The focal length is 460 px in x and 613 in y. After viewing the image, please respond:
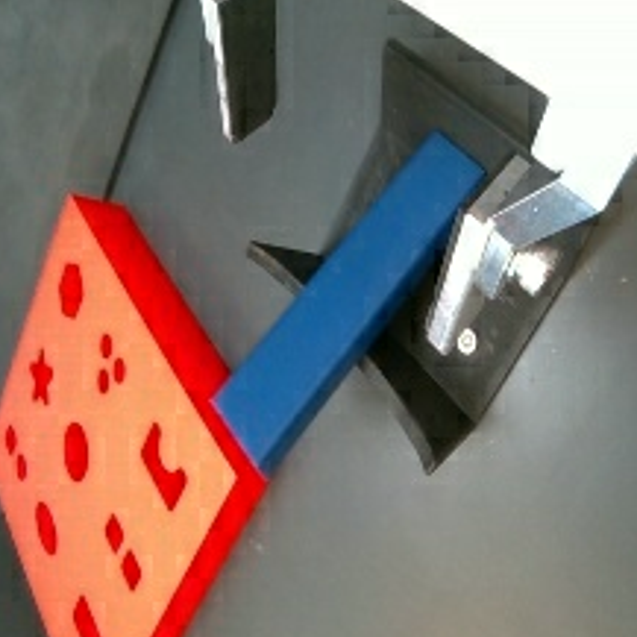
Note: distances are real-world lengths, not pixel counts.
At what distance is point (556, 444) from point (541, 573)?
50 millimetres

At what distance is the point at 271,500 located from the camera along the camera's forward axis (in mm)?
322

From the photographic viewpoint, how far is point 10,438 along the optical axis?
0.420 metres

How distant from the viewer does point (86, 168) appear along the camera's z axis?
15.52 inches

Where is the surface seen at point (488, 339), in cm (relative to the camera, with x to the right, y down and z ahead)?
(8.8, 0.8, 24.0)

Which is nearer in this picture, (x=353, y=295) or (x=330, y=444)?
(x=353, y=295)

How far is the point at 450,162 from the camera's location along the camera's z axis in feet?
0.744

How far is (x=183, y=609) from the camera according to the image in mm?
337

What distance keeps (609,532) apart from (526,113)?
159 millimetres

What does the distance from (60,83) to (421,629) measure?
0.401m

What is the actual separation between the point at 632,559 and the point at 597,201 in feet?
0.603

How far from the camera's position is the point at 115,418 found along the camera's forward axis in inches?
13.02

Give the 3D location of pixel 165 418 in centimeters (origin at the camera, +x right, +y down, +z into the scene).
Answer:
(-10.1, 5.0, 30.4)

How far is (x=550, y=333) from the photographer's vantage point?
0.232 meters

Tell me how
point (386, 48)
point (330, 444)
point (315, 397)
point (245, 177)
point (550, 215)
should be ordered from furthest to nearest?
1. point (245, 177)
2. point (330, 444)
3. point (386, 48)
4. point (315, 397)
5. point (550, 215)

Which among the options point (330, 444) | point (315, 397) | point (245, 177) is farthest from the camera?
point (245, 177)

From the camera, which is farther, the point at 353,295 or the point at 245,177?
the point at 245,177

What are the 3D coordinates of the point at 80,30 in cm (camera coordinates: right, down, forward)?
(-18.9, -17.2, 35.4)

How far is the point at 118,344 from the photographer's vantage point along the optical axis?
1.078ft

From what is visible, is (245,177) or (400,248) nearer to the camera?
(400,248)

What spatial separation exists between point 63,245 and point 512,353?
33.7 cm

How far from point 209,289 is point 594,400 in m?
0.254

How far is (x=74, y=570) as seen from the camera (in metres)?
0.359
